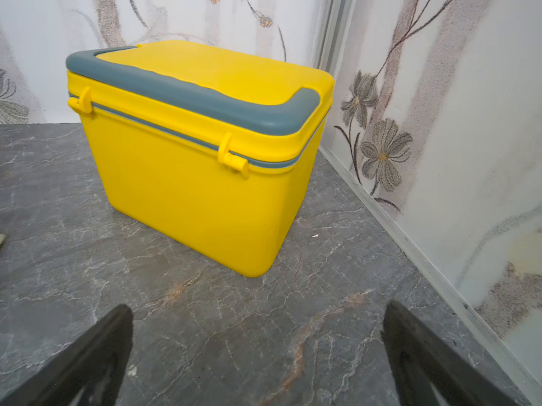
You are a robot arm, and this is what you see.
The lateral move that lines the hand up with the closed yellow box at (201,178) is 4 cm left.
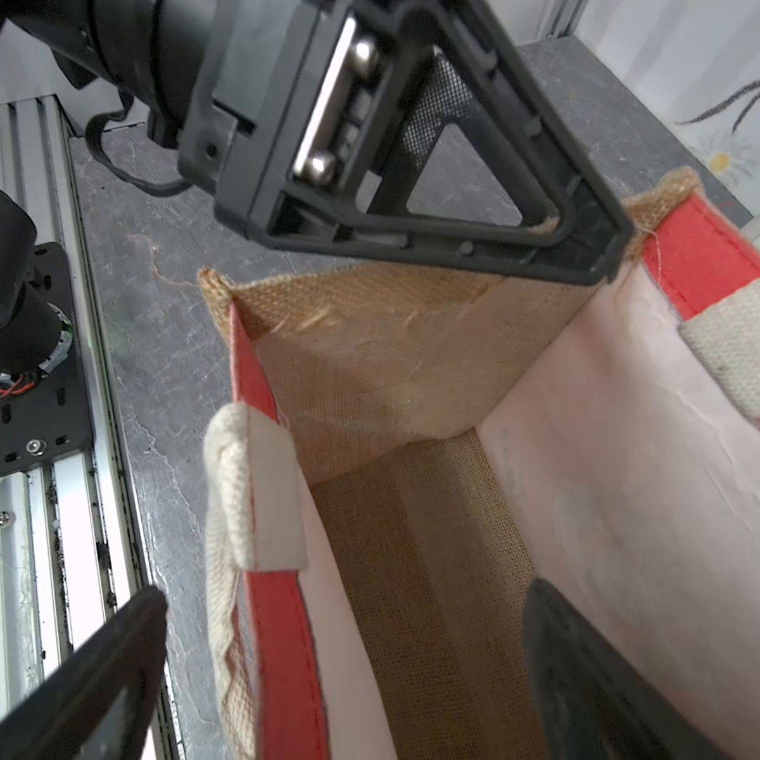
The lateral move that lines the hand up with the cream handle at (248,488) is 2 cm left.
